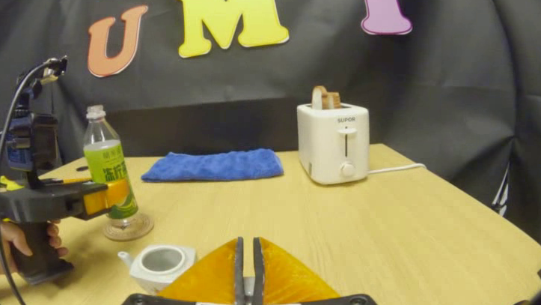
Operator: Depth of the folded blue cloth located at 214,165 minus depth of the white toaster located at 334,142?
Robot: ~15.0 centimeters
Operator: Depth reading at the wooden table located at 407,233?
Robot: ~27.0 centimeters
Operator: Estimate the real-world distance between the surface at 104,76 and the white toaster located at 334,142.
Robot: ~85.3 centimeters
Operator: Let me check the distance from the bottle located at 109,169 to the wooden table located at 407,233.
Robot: ~41.7 centimeters
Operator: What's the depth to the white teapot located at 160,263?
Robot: ~18.6 centimeters
